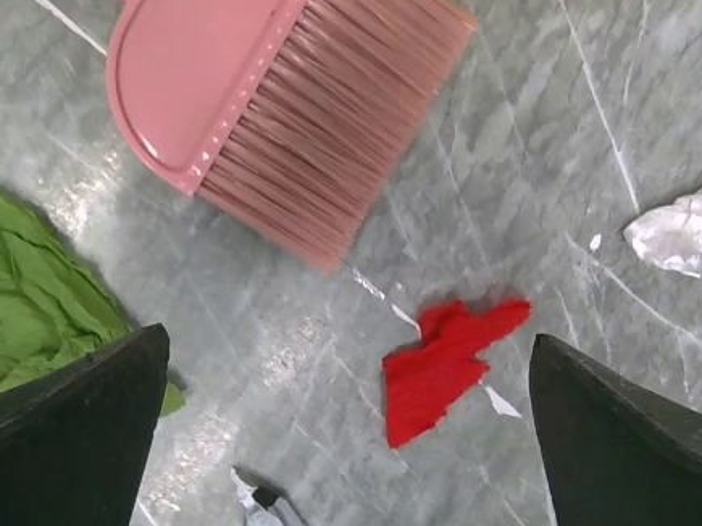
Which would survive longer if the image were gradually cropped from the left: the pink brush at (279, 57) or the white scrap at (670, 236)?
A) the white scrap
B) the pink brush
=> A
Should a centred tool travel away from or towards the left side of the frame to grab the white scrap at (670, 236)?
A) towards
B) away from
=> B
If the pink brush at (279, 57) and the red scrap at (430, 376) swapped places, which one would move rightward in the picture, the red scrap at (430, 376) or the pink brush at (279, 57)?
A) the pink brush
B) the red scrap
=> A
